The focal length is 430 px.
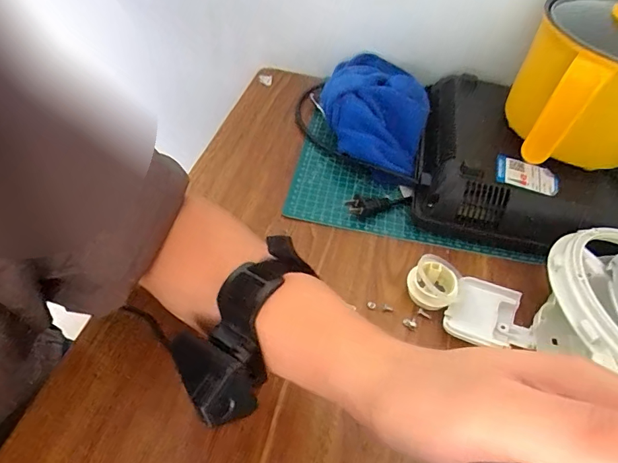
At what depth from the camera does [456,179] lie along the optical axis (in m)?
0.44

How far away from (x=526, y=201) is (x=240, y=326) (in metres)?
0.33

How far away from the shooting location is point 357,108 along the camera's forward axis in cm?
52.2

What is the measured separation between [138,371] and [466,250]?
33.2cm

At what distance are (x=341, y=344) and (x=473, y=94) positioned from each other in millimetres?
496

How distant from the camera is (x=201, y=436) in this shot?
31.5 cm

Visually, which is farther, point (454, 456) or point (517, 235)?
point (517, 235)

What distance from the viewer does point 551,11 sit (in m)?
0.44

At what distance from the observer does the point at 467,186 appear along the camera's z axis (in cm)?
43.8

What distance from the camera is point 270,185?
0.51m

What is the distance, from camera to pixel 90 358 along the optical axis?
353 millimetres

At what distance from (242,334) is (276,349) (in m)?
0.03

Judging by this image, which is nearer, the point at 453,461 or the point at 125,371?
the point at 453,461

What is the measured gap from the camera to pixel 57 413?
329 millimetres

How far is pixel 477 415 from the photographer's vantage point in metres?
0.14

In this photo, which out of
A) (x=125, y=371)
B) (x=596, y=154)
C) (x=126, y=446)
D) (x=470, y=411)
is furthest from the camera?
(x=596, y=154)

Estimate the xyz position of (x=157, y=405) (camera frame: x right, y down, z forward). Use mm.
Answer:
(-113, 131, 327)

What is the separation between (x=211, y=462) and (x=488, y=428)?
235mm

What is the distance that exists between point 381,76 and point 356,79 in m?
0.03

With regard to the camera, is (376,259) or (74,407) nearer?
(74,407)

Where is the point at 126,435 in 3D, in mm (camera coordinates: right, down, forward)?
(-131, 148, 317)

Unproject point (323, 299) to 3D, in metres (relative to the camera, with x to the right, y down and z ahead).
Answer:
(0.008, 0.037, 0.236)

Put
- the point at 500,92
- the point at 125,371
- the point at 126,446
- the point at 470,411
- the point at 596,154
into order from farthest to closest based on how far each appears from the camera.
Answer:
the point at 500,92 > the point at 596,154 > the point at 125,371 > the point at 126,446 > the point at 470,411
